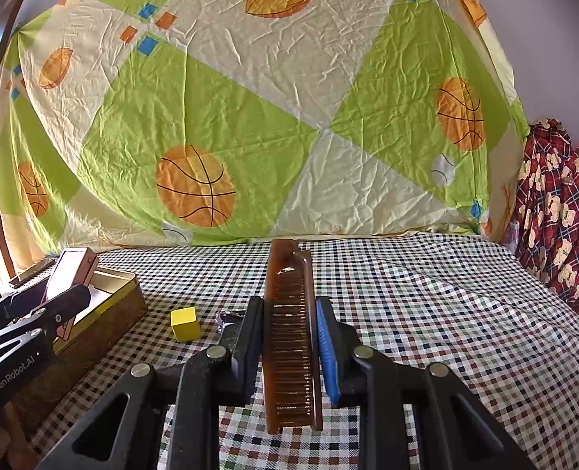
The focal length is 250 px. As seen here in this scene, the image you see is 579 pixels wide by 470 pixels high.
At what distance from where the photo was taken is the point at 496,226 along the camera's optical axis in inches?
17.75

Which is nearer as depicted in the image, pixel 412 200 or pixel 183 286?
pixel 183 286

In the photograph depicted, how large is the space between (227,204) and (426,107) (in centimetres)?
42.5

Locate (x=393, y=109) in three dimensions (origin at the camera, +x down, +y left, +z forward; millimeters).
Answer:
(-230, -190, 393)

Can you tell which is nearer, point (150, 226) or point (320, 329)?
point (320, 329)

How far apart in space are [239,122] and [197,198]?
0.156 metres

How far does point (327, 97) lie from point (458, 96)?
0.284 m

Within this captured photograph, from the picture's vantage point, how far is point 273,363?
95 millimetres

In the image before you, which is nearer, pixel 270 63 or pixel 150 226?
pixel 270 63

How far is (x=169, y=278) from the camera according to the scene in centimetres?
37.4

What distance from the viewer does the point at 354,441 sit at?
0.128 metres

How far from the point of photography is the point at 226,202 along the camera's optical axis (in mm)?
442

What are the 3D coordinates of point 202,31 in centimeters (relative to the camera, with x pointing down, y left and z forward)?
(-37.9, 15.9, 33.4)

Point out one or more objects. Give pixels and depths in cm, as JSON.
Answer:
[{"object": "yellow cube", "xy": [184, 323], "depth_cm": 23.4}, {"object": "checked cloth", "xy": [428, 305], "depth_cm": 26.8}, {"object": "brown comb", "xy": [290, 338], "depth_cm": 10.2}]

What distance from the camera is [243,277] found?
14.61 inches

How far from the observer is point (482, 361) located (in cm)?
16.5

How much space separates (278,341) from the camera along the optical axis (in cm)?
10.1

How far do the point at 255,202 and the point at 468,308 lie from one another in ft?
1.233
